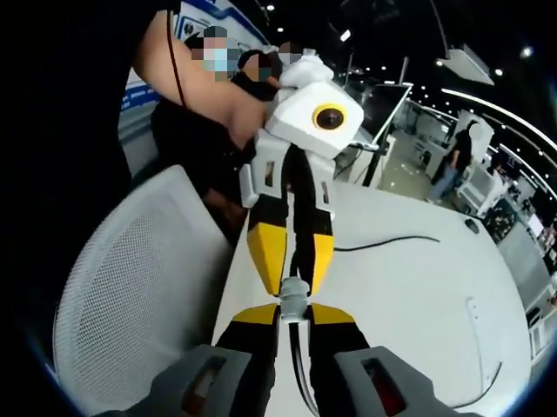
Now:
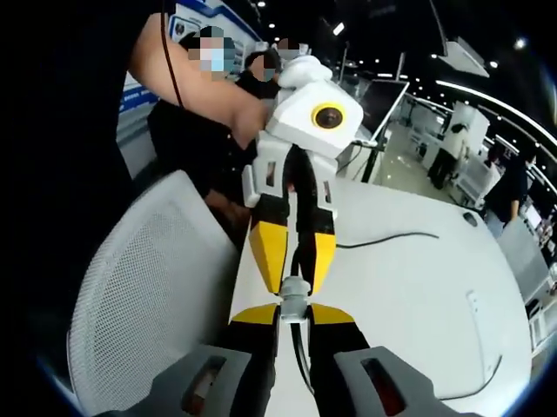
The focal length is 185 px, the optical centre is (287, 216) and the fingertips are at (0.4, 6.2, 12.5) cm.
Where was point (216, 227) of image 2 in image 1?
[211, 224]
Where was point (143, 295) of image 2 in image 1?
[132, 288]
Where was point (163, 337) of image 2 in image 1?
[151, 331]
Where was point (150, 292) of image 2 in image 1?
[140, 285]
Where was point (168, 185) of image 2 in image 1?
[164, 179]
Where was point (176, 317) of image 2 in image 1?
[165, 312]
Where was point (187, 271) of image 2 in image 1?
[179, 266]
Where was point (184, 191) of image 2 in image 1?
[180, 186]
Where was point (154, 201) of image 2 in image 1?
[149, 194]
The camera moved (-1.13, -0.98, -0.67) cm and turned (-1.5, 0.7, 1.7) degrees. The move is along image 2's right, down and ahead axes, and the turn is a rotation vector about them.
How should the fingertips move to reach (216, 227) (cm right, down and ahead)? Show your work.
Match in image 1: (211, 224)
Lens distortion: small
Corrected for the turn = (211, 224) rotated by (1.5, -0.7, -1.7) degrees = (209, 221)
Parallax in x = 209 - 216 = -7 px, too small to triangulate
Estimated depth: about 34.4 cm
Right of the camera: about -13.9 cm
Down from the camera: about 2.1 cm
From the fingertips = (right, down, depth) - fingertips = (-13.9, 2.1, 34.4) - (0.4, 6.2, 12.5) = (-14.3, -4.1, 21.9) cm
Is that point where the fingertips would close? no
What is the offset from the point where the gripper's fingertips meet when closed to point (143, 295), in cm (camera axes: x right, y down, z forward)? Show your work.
Match in image 1: (132, 288)
Lens distortion: too large to triangulate
Estimated depth: about 17.8 cm
Right of the camera: about -19.8 cm
Down from the camera: about 10.9 cm
From the fingertips = (right, down, depth) - fingertips = (-19.8, 10.9, 17.8) - (0.4, 6.2, 12.5) = (-20.2, 4.7, 5.3) cm
Is that point where the fingertips would close? no
